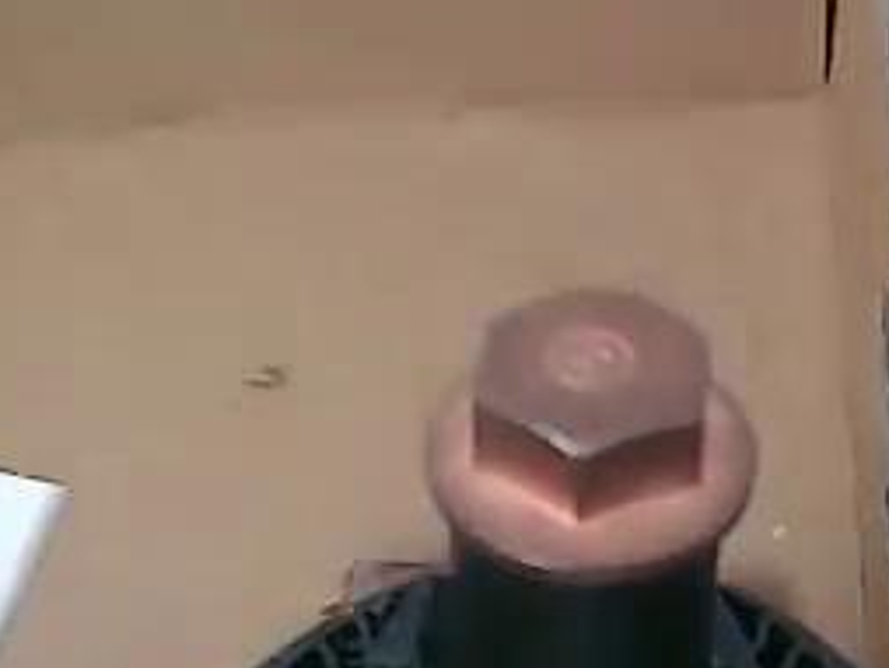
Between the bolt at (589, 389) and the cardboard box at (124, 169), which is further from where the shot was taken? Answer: the cardboard box
